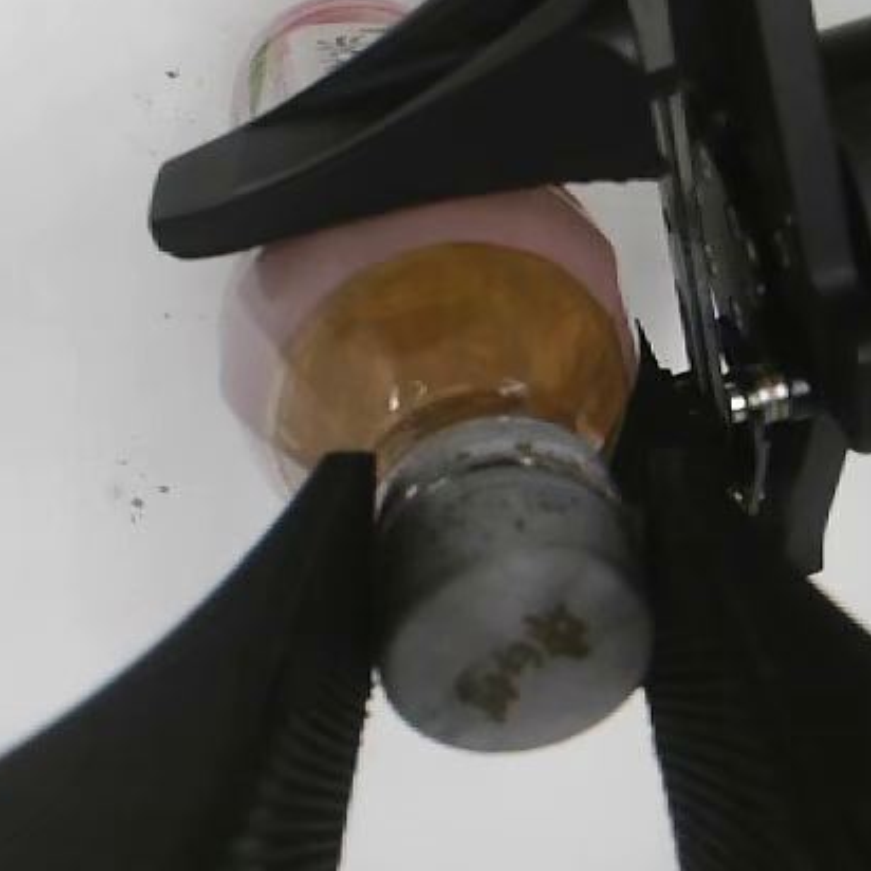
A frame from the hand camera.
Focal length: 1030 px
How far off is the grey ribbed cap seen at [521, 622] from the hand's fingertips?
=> Around 2.2 cm.
